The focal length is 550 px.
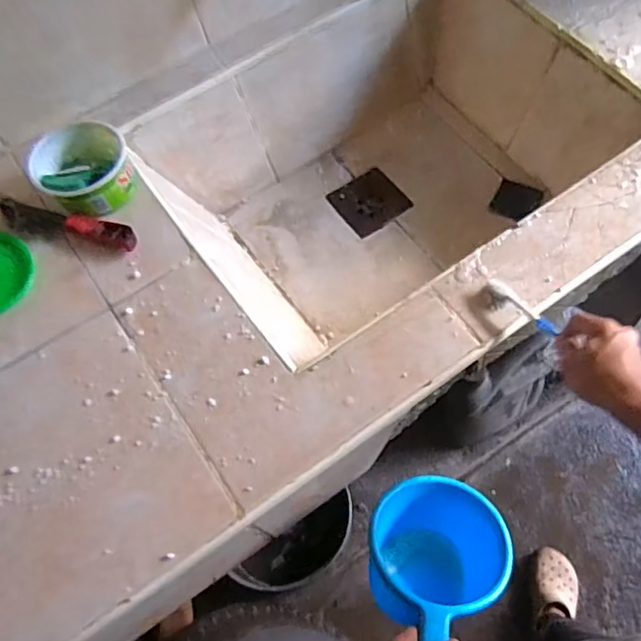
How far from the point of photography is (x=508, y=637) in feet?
3.678

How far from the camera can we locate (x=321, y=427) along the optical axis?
0.568m

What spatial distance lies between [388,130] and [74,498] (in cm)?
78.0

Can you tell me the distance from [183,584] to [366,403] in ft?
0.828

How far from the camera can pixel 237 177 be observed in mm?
978

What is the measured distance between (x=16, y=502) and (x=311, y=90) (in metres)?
0.737

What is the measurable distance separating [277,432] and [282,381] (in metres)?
0.056

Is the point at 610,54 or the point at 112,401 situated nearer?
the point at 112,401

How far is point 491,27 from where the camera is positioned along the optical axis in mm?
1002

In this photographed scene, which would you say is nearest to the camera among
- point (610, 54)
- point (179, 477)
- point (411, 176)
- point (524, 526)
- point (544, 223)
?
point (179, 477)

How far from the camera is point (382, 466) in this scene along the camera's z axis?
1251 millimetres

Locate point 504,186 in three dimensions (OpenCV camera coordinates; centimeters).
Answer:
(30.7, -21.6, 91.2)

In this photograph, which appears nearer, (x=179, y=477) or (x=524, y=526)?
(x=179, y=477)

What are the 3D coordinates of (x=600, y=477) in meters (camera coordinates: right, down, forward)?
(0.717, 0.399, 1.279)

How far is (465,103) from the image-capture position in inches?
41.86

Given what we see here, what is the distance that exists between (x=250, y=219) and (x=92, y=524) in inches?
22.31

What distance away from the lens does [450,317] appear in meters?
0.600

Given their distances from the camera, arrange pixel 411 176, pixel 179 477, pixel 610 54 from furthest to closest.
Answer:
pixel 411 176 > pixel 610 54 > pixel 179 477

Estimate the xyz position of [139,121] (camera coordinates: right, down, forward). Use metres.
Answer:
(-0.241, -0.266, 0.865)

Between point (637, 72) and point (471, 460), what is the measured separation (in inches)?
34.03

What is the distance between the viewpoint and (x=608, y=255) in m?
0.611

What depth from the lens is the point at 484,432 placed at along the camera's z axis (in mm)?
1292

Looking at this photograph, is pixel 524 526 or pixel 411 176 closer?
pixel 411 176
